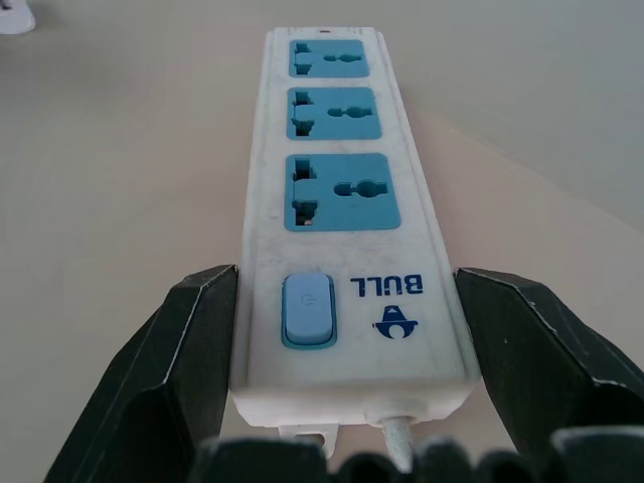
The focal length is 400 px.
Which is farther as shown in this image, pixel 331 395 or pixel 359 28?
pixel 359 28

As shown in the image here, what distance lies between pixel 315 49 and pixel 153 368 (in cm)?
14.7

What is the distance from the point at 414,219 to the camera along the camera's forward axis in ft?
0.354

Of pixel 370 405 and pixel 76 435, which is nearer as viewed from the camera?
pixel 76 435

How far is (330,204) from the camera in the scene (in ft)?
0.365

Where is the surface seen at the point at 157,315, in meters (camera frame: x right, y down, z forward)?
(-0.028, 0.013, 0.069)

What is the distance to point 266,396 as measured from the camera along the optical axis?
0.265 ft

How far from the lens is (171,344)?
6.4 centimetres

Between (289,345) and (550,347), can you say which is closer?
(550,347)

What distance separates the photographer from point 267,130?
13.2 centimetres

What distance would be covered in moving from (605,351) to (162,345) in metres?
0.070

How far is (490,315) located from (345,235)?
0.040 metres

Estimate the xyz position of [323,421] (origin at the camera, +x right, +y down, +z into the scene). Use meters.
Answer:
(0.002, 0.041, 0.091)

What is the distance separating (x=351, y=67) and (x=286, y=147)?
57 millimetres

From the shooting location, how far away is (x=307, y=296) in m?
0.092

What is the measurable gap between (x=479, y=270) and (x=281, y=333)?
0.048 metres

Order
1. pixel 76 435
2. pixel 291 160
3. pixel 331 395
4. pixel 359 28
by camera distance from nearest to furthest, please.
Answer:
pixel 76 435 < pixel 331 395 < pixel 291 160 < pixel 359 28

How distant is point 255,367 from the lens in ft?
0.271

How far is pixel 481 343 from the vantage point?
0.084 meters

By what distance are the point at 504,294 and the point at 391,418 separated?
38mm

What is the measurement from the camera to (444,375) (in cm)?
8.2

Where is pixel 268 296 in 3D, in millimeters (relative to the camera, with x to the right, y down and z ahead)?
(-11, 13, 93)

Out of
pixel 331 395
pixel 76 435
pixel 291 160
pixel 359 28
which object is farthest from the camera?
pixel 359 28
